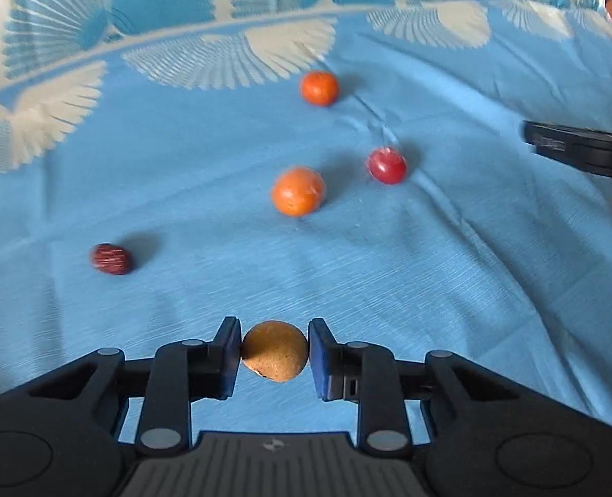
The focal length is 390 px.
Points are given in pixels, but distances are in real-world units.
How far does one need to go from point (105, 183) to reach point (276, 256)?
0.168 meters

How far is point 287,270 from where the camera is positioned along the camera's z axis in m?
0.265

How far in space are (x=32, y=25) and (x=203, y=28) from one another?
22.5cm

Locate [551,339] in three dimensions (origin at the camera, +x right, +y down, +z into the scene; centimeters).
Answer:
(18.2, 6.8, 23.7)

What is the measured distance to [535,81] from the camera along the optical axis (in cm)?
43.3

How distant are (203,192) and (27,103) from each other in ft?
0.940

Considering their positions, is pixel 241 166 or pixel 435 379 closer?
pixel 435 379

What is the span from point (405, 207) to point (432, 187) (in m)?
0.037

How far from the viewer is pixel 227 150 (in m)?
0.325

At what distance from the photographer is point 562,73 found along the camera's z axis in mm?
462

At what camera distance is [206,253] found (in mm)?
269

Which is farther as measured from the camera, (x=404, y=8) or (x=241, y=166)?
(x=404, y=8)

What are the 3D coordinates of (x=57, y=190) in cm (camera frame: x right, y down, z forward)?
(-22.4, -5.2, 29.3)

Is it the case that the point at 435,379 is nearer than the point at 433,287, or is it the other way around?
the point at 435,379

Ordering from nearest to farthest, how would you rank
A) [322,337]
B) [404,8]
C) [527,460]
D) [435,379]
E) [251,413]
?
[527,460], [435,379], [322,337], [251,413], [404,8]

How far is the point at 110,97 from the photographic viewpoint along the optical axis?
0.364 metres

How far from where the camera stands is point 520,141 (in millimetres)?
351

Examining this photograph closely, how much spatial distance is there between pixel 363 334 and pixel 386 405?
0.169m

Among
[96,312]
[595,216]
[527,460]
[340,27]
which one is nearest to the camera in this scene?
[527,460]

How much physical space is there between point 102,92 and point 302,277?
12.52 inches

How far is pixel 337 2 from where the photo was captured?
1.610ft

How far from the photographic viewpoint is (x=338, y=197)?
30.2 cm

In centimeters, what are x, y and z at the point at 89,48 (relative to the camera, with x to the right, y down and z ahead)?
(-26.5, -24.8, 37.4)
